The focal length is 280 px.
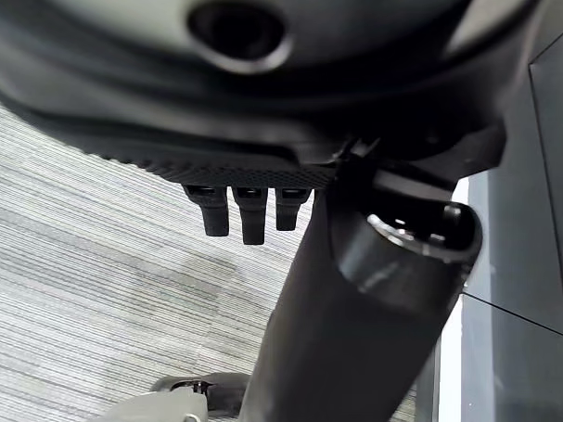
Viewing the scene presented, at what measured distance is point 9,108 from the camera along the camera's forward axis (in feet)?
0.20

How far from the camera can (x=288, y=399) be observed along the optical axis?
4.14 inches

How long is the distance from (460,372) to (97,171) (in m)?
0.83

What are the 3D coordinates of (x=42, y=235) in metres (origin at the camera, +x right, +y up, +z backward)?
(-0.452, -0.047, -0.556)

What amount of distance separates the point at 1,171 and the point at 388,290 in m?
0.76

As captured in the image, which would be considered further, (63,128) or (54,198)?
(54,198)

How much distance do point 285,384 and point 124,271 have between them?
55.8cm

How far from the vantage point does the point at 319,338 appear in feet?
0.32

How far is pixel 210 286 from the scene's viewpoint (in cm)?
59.5

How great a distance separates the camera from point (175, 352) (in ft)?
1.78

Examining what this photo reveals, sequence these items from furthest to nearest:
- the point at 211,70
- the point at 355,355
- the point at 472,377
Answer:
1. the point at 472,377
2. the point at 355,355
3. the point at 211,70

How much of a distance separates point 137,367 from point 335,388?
557 mm

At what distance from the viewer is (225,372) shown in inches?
19.62

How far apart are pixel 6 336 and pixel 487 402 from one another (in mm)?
876

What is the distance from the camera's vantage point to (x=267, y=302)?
60.8cm

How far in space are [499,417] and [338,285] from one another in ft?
2.24

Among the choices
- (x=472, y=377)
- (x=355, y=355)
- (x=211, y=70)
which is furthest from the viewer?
(x=472, y=377)

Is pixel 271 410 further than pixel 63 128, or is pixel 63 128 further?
pixel 271 410

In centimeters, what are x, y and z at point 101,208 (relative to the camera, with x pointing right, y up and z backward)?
(-36.5, 0.5, -59.6)

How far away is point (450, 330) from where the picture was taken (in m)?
0.55

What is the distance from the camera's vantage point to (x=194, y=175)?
8.6 cm

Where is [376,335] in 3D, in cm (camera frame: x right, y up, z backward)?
(3.0, -3.9, -8.6)

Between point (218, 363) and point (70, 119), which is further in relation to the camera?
point (218, 363)
